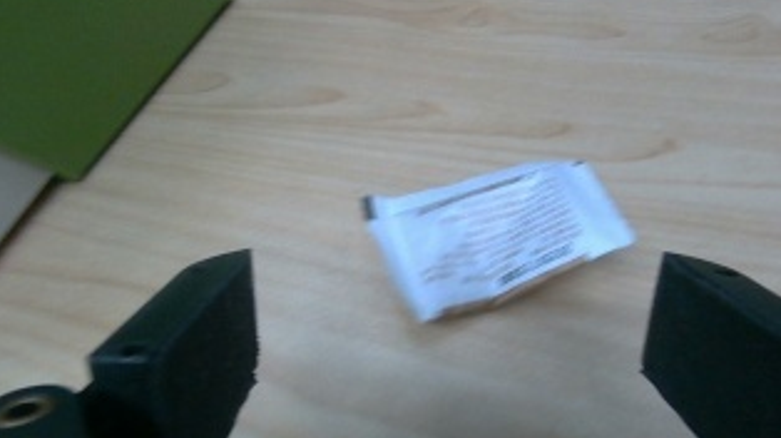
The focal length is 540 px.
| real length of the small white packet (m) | 0.065 |
